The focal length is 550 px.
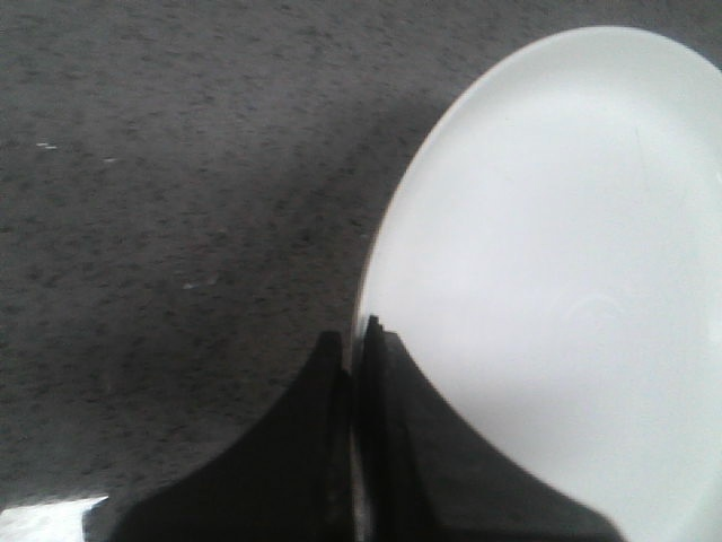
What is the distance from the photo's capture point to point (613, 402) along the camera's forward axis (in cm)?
18.5

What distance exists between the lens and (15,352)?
8.11 inches

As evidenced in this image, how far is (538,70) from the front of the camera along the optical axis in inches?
6.25

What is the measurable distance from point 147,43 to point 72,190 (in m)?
0.074

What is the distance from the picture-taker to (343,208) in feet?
0.851

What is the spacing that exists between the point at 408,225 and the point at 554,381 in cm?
7.1

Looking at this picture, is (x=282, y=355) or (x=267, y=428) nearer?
(x=267, y=428)

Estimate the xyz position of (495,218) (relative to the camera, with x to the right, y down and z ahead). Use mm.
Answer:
(40, -8, 164)

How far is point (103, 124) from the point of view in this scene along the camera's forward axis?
23.4cm

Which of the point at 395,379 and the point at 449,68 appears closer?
the point at 395,379

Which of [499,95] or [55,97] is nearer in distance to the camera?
[499,95]

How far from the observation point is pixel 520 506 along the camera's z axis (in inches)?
2.42

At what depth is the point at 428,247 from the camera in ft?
0.507

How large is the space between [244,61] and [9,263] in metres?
0.131

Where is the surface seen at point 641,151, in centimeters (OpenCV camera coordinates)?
(9.3, -3.1, 18.6)

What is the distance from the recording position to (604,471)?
18.3cm

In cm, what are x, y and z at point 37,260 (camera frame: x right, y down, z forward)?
(-12.5, 0.6, 21.5)

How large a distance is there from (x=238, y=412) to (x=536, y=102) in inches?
6.37

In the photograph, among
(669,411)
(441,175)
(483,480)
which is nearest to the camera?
(483,480)

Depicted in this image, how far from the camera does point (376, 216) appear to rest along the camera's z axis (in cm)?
26.4

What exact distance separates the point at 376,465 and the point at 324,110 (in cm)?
20.4

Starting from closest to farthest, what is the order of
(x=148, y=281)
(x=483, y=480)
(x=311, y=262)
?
(x=483, y=480), (x=148, y=281), (x=311, y=262)

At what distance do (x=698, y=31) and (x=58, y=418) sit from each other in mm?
425
